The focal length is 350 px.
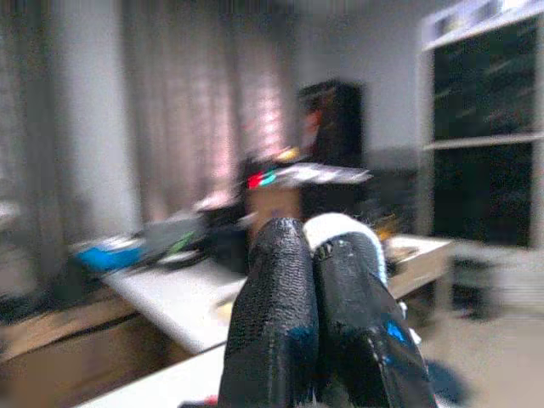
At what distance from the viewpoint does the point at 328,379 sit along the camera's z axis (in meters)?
0.066

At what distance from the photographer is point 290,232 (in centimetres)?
7.7

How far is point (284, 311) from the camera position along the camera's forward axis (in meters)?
0.063

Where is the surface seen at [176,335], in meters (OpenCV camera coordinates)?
(-0.250, 0.330, 0.874)

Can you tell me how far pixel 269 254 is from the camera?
2.88 inches

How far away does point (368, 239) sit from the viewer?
0.089 meters

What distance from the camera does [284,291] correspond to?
66 mm

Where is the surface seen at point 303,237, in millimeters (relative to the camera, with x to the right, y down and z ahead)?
(6, 7, 77)

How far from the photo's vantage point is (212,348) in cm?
81.3

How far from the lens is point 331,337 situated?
67 mm

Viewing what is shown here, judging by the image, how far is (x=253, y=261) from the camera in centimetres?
7.8

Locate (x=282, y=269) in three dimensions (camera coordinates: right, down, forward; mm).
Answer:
(1, 13, 69)
